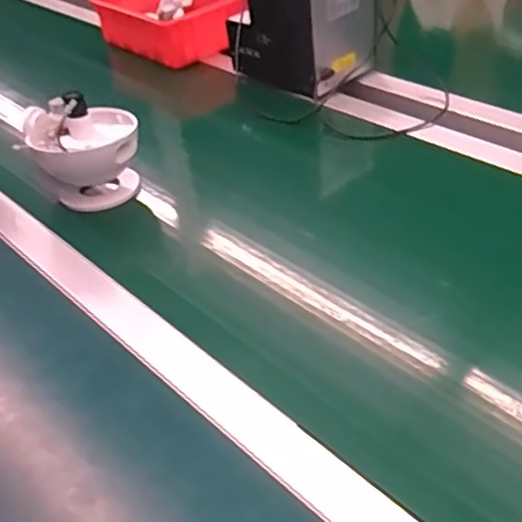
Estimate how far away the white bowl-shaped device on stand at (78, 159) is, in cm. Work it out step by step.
Edges: (15, 147), (137, 147)
True size ≈ 13.5 cm
Size in the image = 137 - 15 = 122 px
Focal length ≈ 630 px
Depth = focal length * true size / size in the image = 630 * 13.5 / 122 = 69.7 cm
